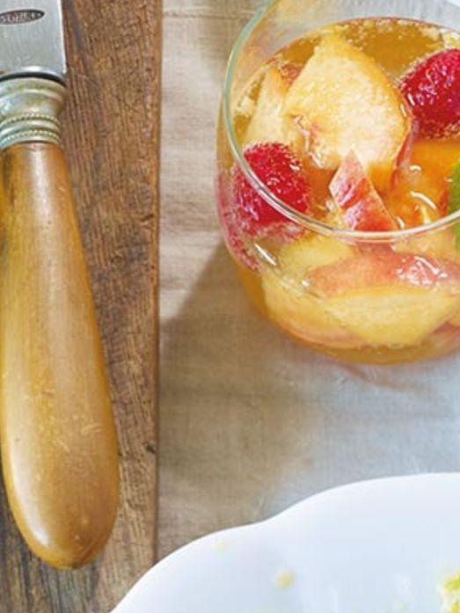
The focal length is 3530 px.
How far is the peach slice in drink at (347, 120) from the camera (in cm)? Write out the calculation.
Opposite edges: (294, 79), (405, 148)
Physical span ≈ 3.2 cm
Span in pixels = √((405 - 294)² + (148 - 79)²) = 131 px
Distance from the camera = focal length · physical span / span in pixels = 3530 · 3.2 / 131 = 86.2 cm
